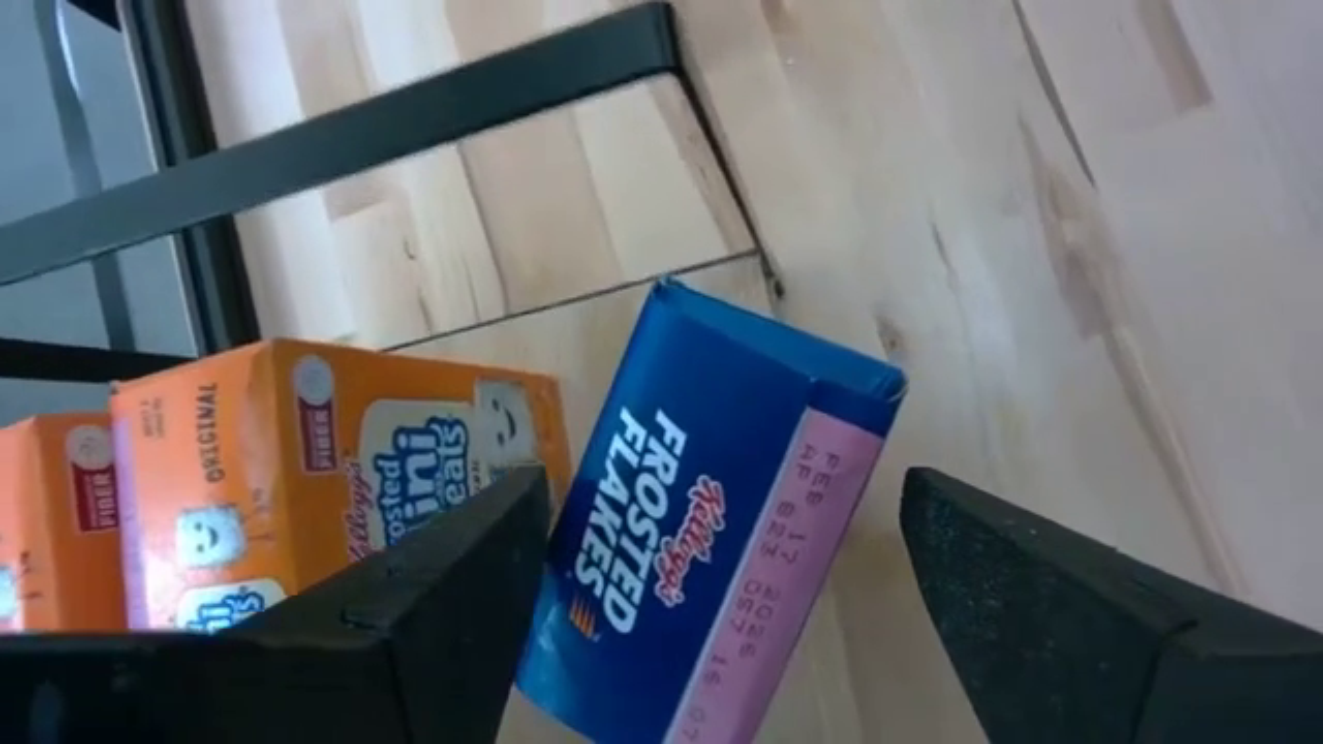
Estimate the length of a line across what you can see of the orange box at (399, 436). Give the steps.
Actual size ≈ 12.4 cm
Endpoints: (124, 521), (557, 388)
Size in the image = √((557 − 124)² + (521 − 388)²) = 453 px
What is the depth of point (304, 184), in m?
0.105
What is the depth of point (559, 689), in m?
0.099
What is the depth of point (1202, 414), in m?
0.225
